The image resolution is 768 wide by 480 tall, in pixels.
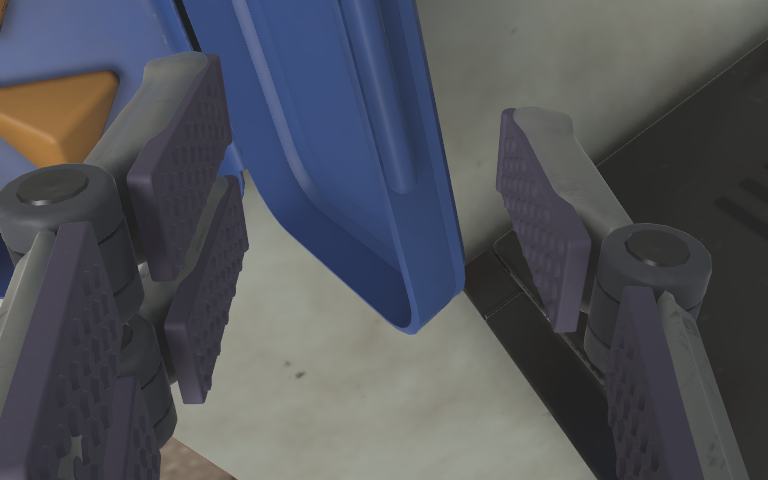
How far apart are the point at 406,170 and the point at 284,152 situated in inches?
5.95

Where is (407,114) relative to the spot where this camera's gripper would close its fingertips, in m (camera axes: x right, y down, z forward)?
(0.010, -0.027, 0.071)

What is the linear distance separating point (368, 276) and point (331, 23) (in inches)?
3.96

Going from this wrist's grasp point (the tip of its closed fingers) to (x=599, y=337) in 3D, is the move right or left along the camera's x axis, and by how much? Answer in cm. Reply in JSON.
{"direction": "right", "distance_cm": 3.4}

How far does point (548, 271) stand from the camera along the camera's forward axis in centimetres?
11.3

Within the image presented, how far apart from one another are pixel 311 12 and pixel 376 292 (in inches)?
4.26

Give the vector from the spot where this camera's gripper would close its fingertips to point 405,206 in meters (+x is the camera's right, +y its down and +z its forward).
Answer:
(0.009, -0.002, 0.083)

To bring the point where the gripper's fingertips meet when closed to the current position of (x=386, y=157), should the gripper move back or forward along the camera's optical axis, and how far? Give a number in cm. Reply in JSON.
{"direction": "forward", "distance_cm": 6.7}

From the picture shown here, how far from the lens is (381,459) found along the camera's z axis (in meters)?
0.546

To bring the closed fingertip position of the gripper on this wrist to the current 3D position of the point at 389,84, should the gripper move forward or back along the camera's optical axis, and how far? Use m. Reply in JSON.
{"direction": "forward", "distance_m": 0.054}

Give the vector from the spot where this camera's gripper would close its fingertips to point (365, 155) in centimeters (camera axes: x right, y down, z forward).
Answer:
(-0.4, -2.5, 14.7)

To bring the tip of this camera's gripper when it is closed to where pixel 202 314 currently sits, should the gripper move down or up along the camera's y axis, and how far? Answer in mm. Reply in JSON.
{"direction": "down", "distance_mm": 21}

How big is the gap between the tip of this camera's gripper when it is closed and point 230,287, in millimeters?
33

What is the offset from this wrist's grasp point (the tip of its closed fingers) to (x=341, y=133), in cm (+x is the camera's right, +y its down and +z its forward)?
(-1.4, -3.5, 15.7)

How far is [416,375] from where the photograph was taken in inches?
20.12

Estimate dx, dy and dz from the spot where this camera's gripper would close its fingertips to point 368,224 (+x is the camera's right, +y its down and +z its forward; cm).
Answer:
(-0.4, 0.2, 17.8)

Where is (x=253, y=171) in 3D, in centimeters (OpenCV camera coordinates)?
(-6.2, -3.2, 33.6)

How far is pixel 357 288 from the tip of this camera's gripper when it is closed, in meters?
0.156

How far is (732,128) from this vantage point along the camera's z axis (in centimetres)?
40.4

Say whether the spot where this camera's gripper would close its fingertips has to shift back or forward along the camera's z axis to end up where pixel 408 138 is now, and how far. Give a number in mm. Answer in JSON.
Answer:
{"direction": "forward", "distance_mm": 66}
